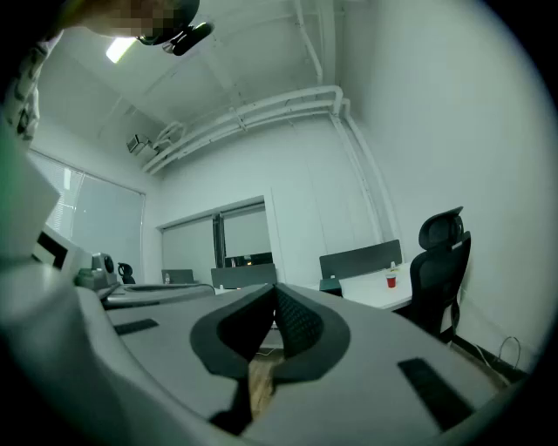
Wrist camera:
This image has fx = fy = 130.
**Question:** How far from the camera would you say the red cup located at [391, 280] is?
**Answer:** 0.656 metres, roughly.

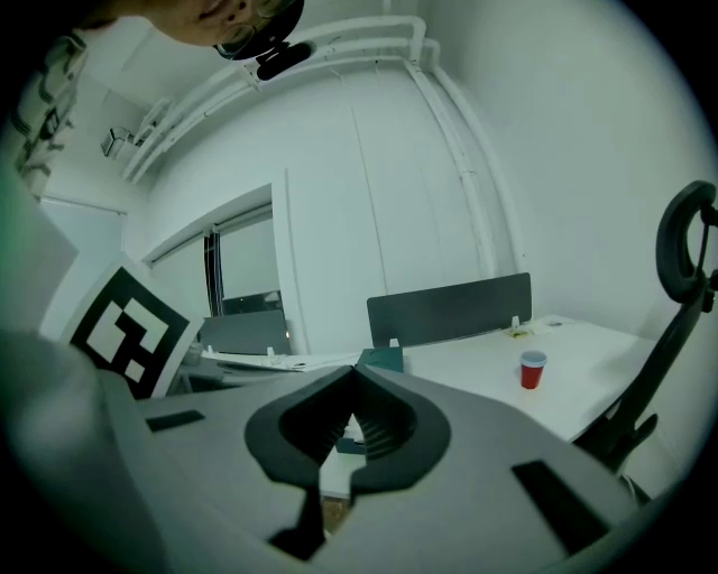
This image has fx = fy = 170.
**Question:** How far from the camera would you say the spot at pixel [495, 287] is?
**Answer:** 0.654 metres, roughly.

